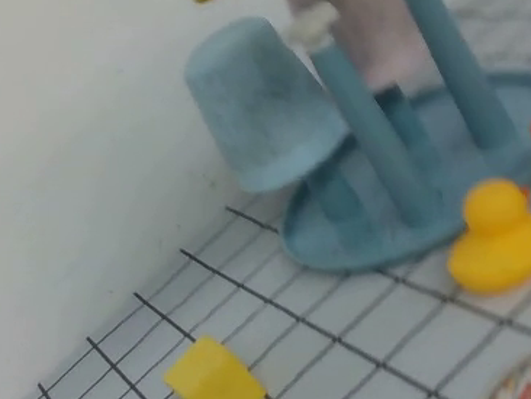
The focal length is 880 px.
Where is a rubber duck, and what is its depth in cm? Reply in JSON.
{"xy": [504, 247], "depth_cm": 42.1}
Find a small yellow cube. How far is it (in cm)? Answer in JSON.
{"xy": [209, 377], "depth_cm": 46.1}
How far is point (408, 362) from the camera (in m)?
0.432
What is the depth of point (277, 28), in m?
0.686
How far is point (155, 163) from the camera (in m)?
0.668
